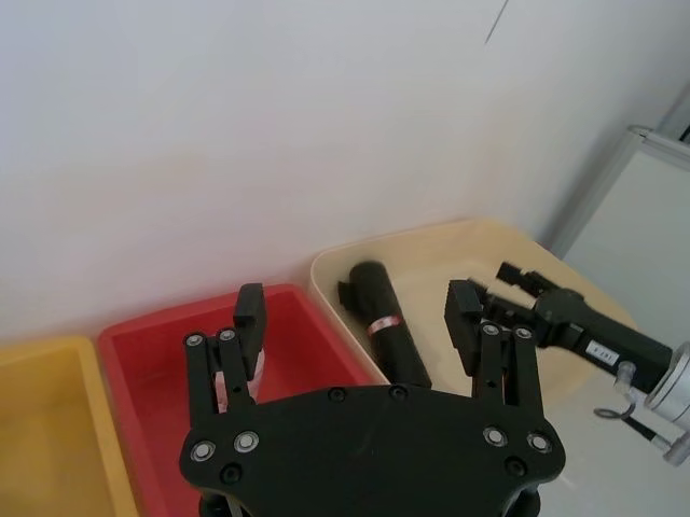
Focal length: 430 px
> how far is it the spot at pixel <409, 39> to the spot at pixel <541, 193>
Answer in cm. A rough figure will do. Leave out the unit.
55
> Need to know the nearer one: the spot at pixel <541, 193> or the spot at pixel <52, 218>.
spot at pixel <52, 218>
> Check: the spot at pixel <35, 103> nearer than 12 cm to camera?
no
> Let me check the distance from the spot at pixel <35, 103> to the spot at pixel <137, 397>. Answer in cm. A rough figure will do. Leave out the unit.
24
